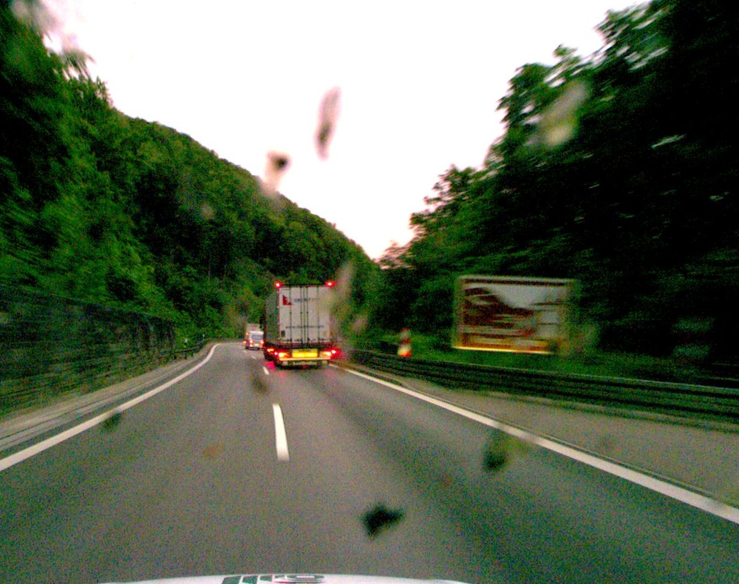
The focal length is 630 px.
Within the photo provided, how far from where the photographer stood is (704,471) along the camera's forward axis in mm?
7713

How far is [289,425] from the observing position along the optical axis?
10.8 metres

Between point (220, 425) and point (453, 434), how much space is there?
13.1 ft

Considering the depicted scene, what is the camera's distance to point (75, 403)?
1391 cm

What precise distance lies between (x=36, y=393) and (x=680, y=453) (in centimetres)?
1146

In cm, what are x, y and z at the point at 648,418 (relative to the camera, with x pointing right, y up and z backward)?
(577, -270, -1443)

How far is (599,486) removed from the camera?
6.59 meters

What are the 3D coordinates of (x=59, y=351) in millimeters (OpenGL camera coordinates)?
(-7374, -1360, -13919)

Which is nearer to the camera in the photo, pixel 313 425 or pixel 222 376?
pixel 313 425

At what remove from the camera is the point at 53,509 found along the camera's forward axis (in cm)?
527

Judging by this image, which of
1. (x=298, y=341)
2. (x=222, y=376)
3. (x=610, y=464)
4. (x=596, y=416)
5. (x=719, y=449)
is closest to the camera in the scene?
(x=610, y=464)

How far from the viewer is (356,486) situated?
641cm

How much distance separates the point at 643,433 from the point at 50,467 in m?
9.42

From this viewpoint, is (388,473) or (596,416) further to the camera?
(596,416)

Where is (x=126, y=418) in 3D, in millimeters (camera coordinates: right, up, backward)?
(-4883, -2483, -11904)

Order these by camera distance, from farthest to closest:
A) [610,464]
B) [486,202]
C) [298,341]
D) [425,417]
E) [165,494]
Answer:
1. [486,202]
2. [298,341]
3. [425,417]
4. [610,464]
5. [165,494]

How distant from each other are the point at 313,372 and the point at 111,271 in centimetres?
1150

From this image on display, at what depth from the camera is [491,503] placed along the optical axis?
229 inches

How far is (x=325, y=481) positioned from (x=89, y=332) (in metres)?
12.5

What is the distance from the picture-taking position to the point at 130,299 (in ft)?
101

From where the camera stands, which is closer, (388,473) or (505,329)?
(388,473)

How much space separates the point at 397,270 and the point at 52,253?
82.0 ft

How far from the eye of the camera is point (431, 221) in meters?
64.3
